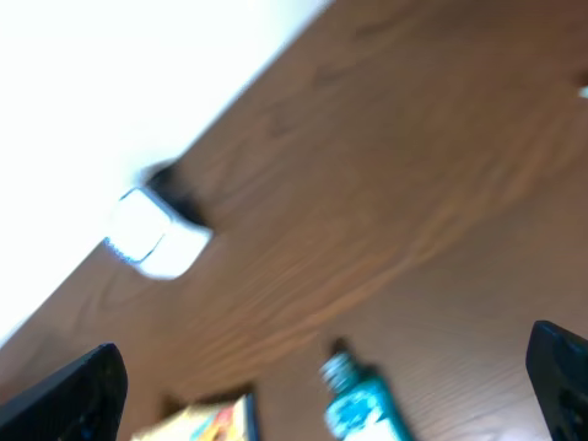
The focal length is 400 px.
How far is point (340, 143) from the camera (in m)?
0.505
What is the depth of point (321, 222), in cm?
50.8
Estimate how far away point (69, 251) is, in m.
0.692
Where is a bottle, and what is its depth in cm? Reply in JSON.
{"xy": [361, 415], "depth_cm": 43.3}
